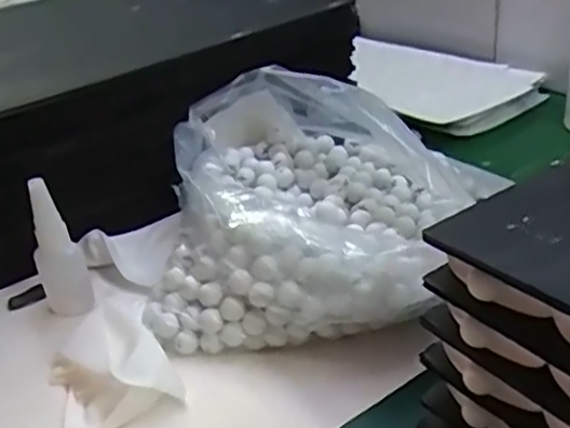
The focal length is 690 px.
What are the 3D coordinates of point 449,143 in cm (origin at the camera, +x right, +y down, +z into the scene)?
(17.7, -7.6, 75.4)

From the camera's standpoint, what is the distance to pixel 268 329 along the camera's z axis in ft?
1.468

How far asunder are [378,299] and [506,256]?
13.0 centimetres

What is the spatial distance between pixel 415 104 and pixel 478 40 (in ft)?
0.568

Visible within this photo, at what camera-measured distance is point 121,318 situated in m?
0.457

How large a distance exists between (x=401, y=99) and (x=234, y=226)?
43.9 cm

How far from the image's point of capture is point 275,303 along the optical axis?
438mm

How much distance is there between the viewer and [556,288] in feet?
0.914

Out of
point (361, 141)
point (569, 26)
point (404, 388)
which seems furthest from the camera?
point (569, 26)

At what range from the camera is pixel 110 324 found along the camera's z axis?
45.7cm

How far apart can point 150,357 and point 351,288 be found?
129 millimetres

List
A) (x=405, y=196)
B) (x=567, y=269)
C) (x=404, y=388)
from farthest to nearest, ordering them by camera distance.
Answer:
(x=405, y=196) → (x=404, y=388) → (x=567, y=269)

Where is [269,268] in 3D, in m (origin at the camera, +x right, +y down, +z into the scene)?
(-0.010, 0.034, 0.435)

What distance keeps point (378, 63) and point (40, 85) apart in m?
0.431

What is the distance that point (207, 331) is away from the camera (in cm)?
45.0

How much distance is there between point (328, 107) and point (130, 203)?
0.608 ft

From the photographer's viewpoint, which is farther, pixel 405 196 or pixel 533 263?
pixel 405 196

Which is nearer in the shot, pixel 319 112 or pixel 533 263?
pixel 533 263

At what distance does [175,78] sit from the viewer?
567 millimetres

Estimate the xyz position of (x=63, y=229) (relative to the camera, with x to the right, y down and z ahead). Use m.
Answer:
(-0.154, 0.011, 0.474)

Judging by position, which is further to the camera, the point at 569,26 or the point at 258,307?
the point at 569,26

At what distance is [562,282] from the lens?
0.921ft

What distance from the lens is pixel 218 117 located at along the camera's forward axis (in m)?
0.591
